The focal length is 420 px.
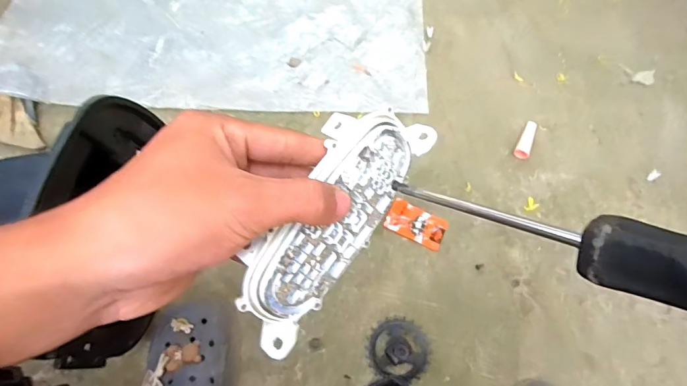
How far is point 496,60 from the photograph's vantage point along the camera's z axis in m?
0.74

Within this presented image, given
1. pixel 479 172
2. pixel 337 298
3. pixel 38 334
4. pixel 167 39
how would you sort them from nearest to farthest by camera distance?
pixel 38 334, pixel 337 298, pixel 479 172, pixel 167 39

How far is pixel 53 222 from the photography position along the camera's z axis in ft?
0.50

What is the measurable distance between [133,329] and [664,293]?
0.58 meters

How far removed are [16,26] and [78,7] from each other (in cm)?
10.8

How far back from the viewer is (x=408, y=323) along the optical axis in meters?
0.58

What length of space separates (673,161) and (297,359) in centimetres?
66.4

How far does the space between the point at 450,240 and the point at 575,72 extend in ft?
1.25

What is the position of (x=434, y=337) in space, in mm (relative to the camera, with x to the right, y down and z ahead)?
(128, 204, 587)

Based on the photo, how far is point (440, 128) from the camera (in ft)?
2.28

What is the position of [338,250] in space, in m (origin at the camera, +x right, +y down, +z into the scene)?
(-0.003, 0.031, 0.222)

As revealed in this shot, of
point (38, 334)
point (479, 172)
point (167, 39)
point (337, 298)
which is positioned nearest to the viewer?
point (38, 334)

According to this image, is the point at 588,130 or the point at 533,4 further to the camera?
the point at 533,4

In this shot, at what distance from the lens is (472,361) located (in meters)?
0.57

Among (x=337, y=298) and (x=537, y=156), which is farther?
(x=537, y=156)

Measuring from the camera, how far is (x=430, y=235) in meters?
0.63

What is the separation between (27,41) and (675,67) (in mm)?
1149

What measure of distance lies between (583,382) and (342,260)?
51.1cm

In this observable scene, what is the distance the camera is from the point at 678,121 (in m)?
0.69

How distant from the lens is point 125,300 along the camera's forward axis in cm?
17.2

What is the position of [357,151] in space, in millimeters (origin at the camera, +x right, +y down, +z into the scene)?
(7, -22, 215)

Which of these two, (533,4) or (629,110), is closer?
(629,110)

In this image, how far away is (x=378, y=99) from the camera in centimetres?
72.4
